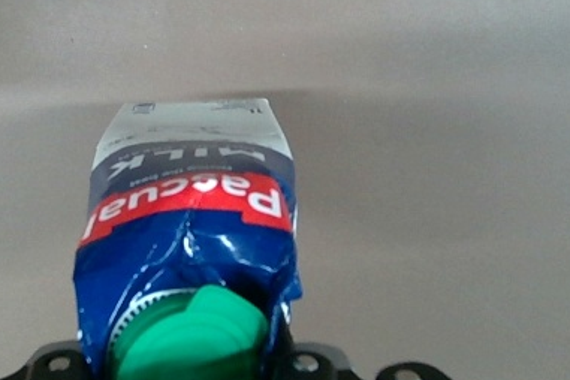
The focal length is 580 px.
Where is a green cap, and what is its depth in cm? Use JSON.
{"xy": [186, 361], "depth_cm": 11.5}
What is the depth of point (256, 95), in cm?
39.8
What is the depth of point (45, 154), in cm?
40.0
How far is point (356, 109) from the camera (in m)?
0.40
